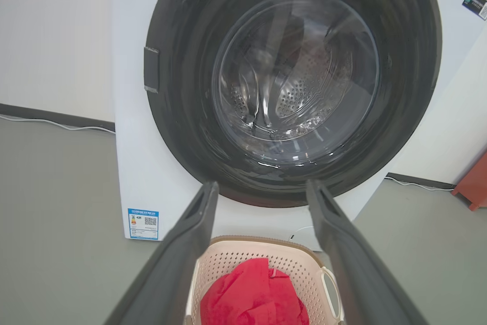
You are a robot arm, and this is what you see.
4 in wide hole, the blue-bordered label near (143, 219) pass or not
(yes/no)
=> yes
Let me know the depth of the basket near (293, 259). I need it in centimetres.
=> approximately 52.4 cm
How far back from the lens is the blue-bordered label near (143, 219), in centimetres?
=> approximately 51.4 cm
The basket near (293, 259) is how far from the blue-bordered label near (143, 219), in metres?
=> approximately 0.368 m
